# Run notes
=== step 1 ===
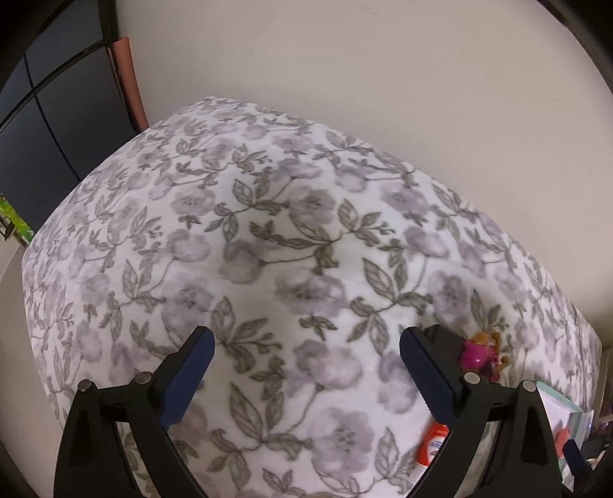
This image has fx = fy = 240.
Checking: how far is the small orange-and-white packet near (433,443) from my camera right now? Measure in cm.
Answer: 15.3 centimetres
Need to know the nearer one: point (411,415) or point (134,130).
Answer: point (411,415)
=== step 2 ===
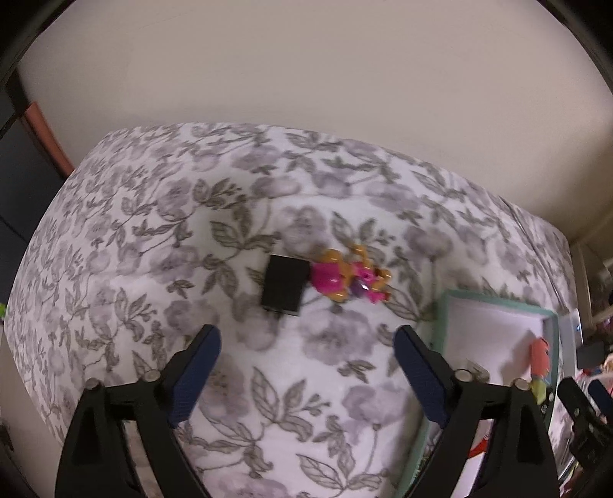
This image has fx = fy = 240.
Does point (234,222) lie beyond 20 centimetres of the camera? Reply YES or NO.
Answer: YES
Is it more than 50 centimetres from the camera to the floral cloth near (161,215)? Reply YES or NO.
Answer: NO
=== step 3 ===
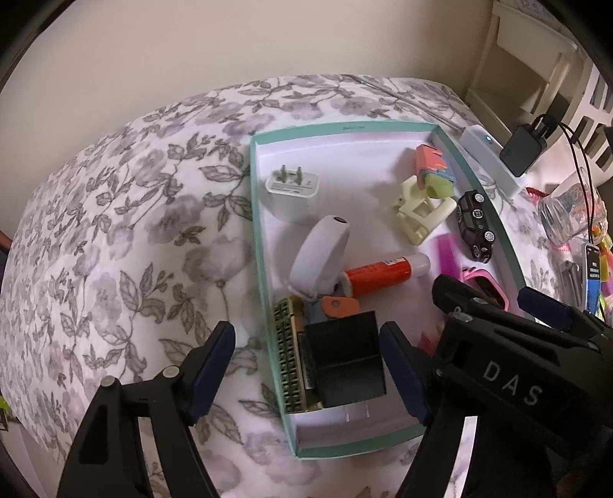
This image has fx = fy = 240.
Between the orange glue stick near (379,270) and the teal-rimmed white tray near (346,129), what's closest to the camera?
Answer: the orange glue stick
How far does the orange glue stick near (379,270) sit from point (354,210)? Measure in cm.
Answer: 7.3 centimetres
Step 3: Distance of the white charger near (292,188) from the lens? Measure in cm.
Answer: 17.6 centimetres
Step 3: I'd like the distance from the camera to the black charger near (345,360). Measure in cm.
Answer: 12.0 centimetres
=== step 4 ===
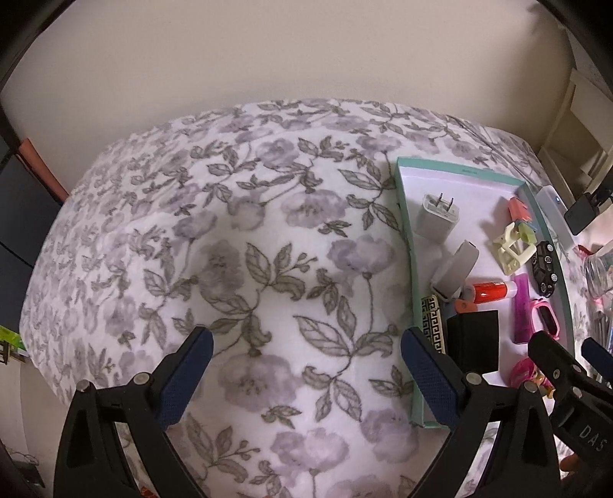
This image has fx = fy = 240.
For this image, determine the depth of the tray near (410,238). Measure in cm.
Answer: 21.3 centimetres
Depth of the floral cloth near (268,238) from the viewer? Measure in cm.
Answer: 26.3 centimetres
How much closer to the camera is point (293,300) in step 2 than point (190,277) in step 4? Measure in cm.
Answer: 3.7 centimetres
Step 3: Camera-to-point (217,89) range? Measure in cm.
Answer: 33.5 centimetres
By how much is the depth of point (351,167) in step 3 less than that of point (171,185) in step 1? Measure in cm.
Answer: 8.5 centimetres
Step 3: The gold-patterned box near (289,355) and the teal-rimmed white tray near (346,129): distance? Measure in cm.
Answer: 23.7 centimetres
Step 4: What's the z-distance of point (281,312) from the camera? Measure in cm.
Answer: 22.3 centimetres
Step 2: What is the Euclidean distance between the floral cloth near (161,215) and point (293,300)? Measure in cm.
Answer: 24.0 centimetres
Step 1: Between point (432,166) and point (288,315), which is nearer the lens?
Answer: point (288,315)
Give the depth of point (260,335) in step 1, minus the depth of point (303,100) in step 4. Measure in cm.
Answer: -18.5 centimetres
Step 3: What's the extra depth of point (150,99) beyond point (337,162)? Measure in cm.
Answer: 8.2 centimetres
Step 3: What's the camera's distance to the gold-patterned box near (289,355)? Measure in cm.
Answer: 14.5 centimetres
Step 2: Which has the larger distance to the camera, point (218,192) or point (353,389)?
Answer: point (218,192)
